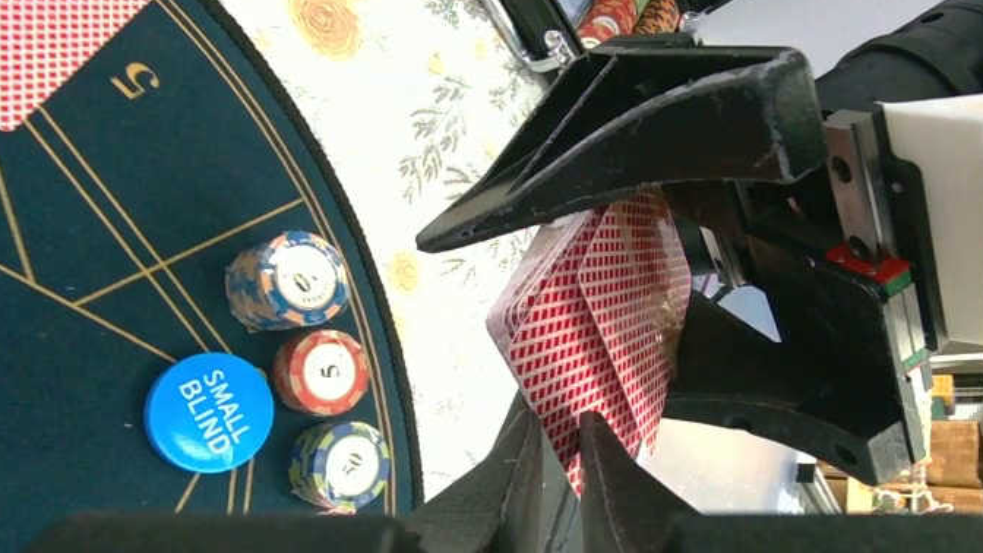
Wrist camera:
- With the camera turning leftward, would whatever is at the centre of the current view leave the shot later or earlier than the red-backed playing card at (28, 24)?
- earlier
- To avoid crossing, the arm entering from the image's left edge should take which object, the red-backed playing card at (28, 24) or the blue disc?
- the red-backed playing card
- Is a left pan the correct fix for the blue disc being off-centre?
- yes
